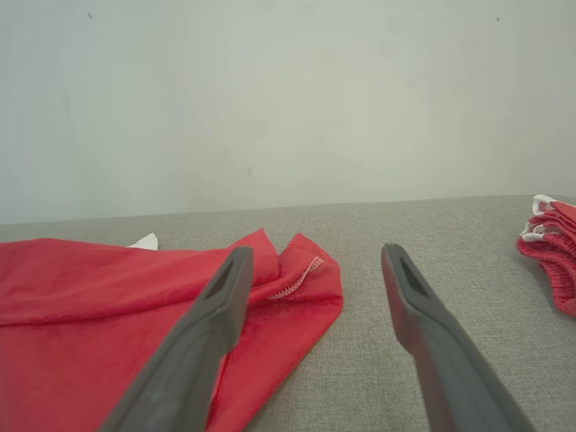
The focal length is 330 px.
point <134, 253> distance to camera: 254 millimeters
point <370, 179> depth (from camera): 542 millimeters
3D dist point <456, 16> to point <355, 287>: 431 millimeters
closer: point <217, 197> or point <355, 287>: point <355, 287>
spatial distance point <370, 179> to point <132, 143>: 399 millimeters
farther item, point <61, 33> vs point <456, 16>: point <61, 33>
